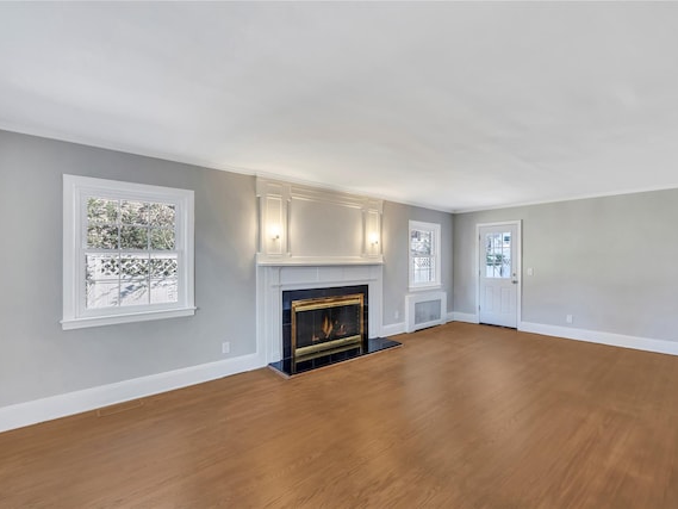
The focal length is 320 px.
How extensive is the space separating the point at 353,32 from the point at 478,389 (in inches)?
137

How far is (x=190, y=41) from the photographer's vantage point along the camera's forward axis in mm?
1623

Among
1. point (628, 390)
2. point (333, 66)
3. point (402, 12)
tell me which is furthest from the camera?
point (628, 390)

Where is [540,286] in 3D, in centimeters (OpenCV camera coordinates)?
(377, 60, 586)

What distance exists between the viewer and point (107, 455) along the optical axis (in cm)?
240

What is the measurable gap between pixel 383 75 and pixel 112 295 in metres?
3.19

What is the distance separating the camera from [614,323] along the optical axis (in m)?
5.02

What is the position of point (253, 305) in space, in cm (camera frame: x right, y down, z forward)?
(-109, 66, 414)

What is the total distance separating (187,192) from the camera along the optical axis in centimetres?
364

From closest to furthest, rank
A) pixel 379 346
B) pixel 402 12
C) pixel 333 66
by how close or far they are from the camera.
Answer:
pixel 402 12 → pixel 333 66 → pixel 379 346

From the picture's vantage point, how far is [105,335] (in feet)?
10.4

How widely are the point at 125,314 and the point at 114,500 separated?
175 centimetres

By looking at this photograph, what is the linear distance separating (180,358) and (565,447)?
145 inches

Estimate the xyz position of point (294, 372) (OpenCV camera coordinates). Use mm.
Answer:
(-529, 1432, 3904)

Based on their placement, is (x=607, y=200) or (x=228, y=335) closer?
(x=228, y=335)

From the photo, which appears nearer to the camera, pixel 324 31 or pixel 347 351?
pixel 324 31

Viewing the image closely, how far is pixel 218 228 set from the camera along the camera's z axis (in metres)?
3.86

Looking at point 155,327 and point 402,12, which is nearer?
point 402,12

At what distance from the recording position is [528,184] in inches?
180

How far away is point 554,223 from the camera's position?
5.70 meters

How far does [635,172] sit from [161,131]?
17.6ft

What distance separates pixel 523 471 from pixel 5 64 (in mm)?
4027

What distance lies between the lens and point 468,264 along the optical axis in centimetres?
694
